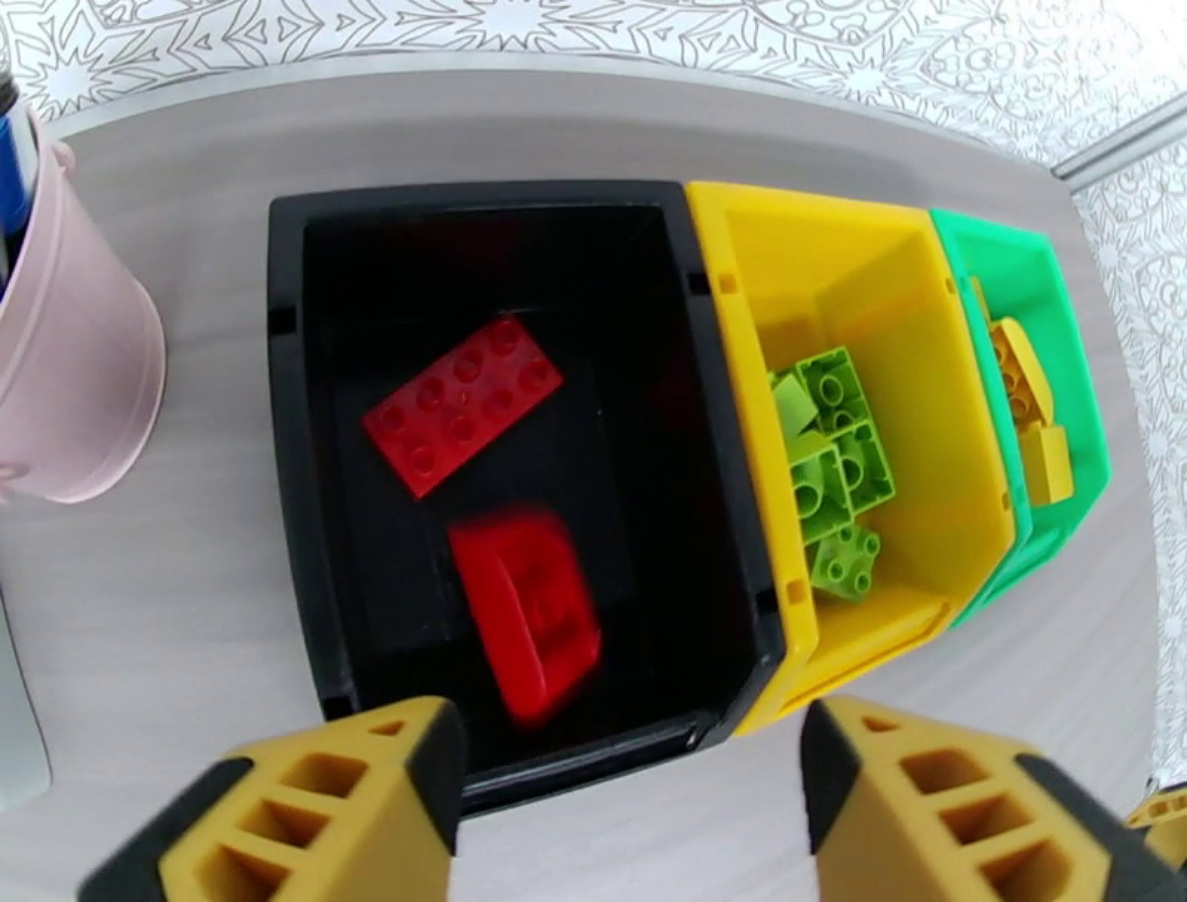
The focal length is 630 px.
Question: If the black open-top rectangular plastic bin at (x=385, y=276) were used as a stand-in for the size of the red lego at (x=459, y=405), would that underestimate or overestimate the size of the red lego at (x=459, y=405)?
Answer: Overestimate.

Question: If someone subtracted the length of the black open-top rectangular plastic bin at (x=385, y=276) from the length of the red lego at (x=459, y=405) and got a negative number, did they make an error?
Answer: No.

